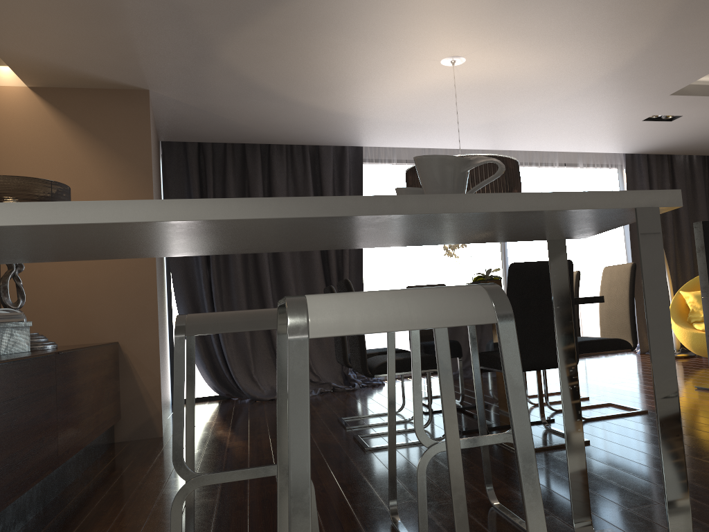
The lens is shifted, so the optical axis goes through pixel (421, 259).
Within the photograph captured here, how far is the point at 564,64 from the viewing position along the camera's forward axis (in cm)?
455

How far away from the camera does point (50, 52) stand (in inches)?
148

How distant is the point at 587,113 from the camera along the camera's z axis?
584 cm

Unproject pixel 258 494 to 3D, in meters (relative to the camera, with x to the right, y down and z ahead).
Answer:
(-0.72, 1.04, 2.68)

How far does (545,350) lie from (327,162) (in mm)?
3992

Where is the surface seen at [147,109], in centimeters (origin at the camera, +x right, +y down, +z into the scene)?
(-200, -110, 445)

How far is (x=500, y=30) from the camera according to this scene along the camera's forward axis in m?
3.92

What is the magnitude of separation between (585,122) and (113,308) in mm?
4581

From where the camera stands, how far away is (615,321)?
408 cm

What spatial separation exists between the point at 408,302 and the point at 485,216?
0.49 m

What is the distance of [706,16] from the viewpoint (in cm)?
393

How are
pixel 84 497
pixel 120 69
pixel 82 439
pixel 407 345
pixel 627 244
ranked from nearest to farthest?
pixel 84 497
pixel 82 439
pixel 120 69
pixel 407 345
pixel 627 244

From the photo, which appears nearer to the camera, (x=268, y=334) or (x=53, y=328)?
(x=53, y=328)

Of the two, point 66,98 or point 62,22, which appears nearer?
point 62,22

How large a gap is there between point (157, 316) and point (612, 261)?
5.75 meters

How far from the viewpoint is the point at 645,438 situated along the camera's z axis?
10.5ft

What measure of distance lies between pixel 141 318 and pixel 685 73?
4.58 m

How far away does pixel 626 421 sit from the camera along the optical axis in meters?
3.66

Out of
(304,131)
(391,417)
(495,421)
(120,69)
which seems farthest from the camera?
(304,131)

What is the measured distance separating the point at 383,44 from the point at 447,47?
0.44 metres

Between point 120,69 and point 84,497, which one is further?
point 120,69

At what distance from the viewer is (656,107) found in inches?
229

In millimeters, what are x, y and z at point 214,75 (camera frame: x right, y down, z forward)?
(-1457, -1299, 4301)
